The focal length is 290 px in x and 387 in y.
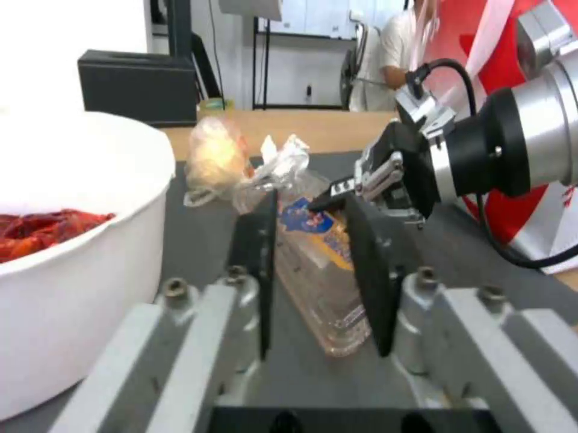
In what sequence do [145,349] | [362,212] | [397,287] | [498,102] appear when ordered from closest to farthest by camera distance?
[145,349] → [397,287] → [362,212] → [498,102]

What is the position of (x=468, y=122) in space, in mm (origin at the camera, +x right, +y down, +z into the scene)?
(146, -58, 235)

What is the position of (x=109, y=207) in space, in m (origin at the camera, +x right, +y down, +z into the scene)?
(-0.191, -0.008, 0.310)

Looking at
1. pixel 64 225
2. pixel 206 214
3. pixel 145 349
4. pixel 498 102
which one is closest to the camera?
pixel 145 349

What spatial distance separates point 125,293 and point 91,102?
45.6cm

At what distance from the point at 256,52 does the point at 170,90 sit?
8.081 ft

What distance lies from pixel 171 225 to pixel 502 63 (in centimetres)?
40.9

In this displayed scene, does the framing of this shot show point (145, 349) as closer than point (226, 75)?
Yes

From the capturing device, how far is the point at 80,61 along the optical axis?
50.8cm

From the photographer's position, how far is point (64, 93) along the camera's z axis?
622mm

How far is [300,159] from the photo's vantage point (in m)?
0.452

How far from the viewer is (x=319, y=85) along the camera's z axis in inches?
137.23

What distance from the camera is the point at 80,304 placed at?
17.4cm

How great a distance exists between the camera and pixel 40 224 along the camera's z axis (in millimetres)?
285

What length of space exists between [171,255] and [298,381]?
0.171 metres

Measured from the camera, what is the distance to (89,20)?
593 mm

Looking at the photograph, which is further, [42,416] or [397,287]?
[42,416]

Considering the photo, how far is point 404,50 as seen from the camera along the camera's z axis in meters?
2.030

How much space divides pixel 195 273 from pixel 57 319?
0.133 metres

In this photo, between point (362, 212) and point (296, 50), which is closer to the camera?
point (362, 212)

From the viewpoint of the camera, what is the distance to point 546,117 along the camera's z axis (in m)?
0.196

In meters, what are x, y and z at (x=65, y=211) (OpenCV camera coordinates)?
(-0.238, -0.005, 0.309)

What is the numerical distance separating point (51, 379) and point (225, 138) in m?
0.280
